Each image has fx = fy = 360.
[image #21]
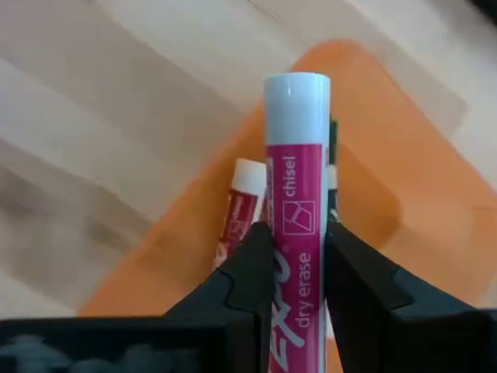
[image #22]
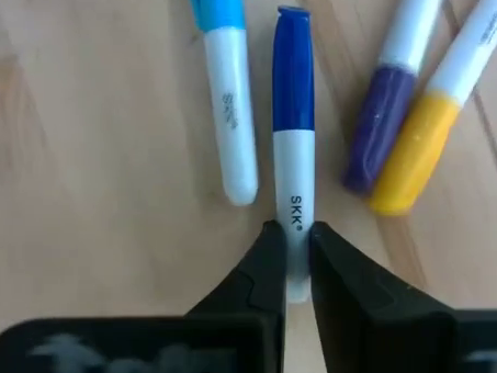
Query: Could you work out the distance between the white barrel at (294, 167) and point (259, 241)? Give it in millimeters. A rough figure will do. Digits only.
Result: 24
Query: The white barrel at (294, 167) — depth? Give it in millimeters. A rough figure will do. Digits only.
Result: 101
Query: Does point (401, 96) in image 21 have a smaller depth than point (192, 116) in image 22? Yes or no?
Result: no
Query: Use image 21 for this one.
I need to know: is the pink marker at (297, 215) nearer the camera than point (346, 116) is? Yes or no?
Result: yes
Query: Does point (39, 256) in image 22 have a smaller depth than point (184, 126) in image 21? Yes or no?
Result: yes
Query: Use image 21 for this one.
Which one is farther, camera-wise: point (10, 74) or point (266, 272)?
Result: point (10, 74)
